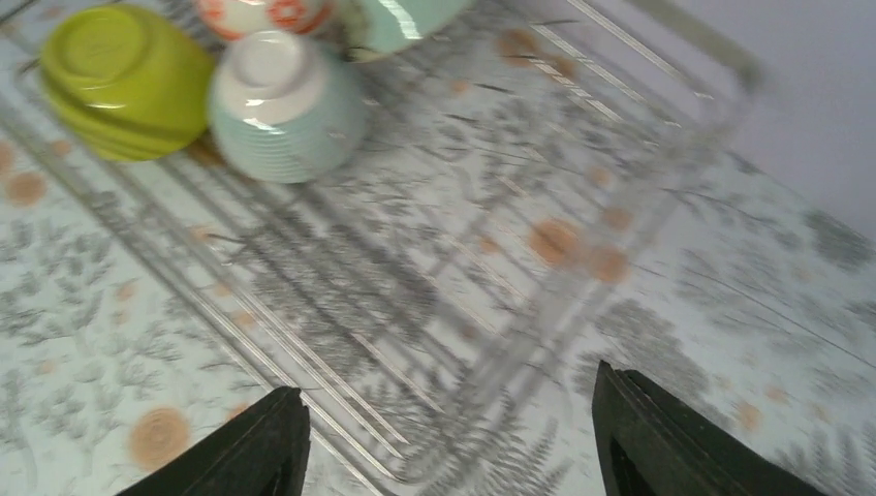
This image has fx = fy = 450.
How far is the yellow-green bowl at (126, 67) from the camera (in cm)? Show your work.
Actual size ~ 9.5 cm
Edges: (80, 133), (177, 29)
Apparent size = sqrt((177 - 80)**2 + (133 - 29)**2) = 142 px
Depth = focal length * actual size / apparent size = 450 * 9.5 / 142 = 30.1 cm
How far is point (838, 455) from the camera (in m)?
0.30
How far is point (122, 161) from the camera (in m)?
0.34
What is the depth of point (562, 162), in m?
0.36
